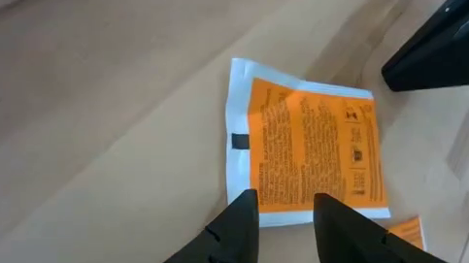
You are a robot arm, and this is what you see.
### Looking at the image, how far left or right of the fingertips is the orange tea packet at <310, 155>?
Right: 11 mm.

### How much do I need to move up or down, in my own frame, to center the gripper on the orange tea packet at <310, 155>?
Up: 5 mm.

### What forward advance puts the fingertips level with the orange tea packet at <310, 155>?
35 mm.

